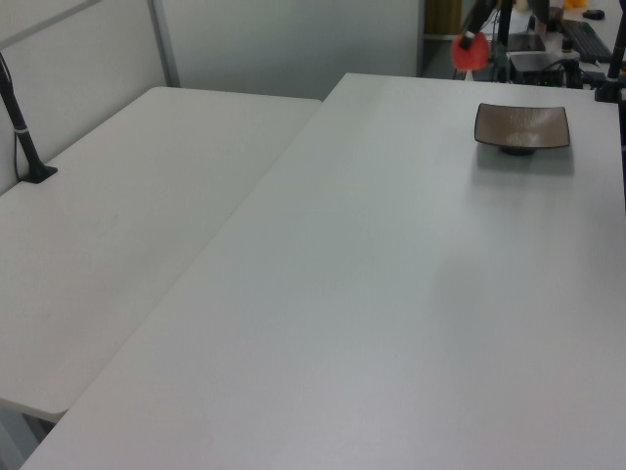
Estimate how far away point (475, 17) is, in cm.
115.3
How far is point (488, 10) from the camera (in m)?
1.14
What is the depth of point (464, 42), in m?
1.21
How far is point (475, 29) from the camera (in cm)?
117.0
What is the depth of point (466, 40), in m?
1.20
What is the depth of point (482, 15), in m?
1.15
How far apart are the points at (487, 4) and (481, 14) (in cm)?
2.3
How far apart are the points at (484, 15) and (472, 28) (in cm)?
3.4
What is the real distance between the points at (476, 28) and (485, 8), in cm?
4.4
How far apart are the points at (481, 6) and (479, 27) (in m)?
0.04
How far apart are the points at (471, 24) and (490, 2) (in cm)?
5.1
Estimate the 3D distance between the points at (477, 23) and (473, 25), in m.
0.09
